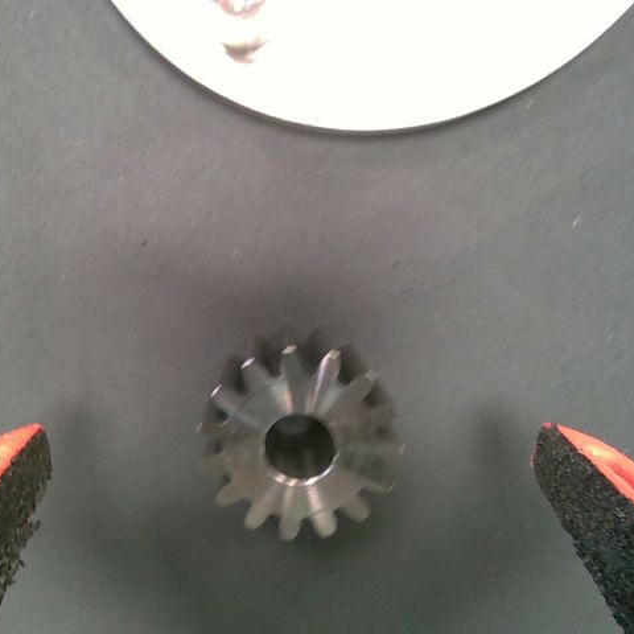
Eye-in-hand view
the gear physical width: 4 cm
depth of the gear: 11 cm
